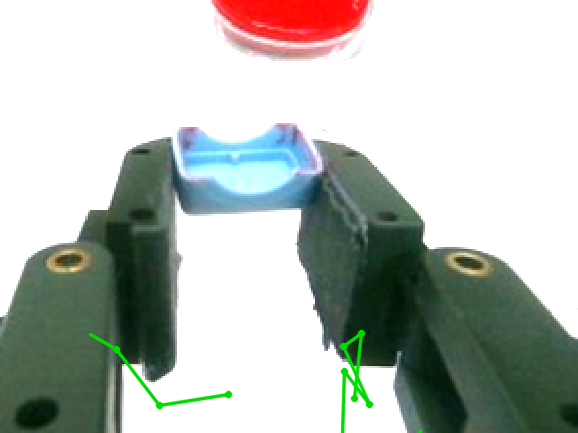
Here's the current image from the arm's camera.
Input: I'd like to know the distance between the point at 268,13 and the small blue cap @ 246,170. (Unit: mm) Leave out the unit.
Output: 177
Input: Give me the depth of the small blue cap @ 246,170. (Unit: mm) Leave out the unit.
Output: 86
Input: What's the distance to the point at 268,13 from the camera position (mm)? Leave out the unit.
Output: 241
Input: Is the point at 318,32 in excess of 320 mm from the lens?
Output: no
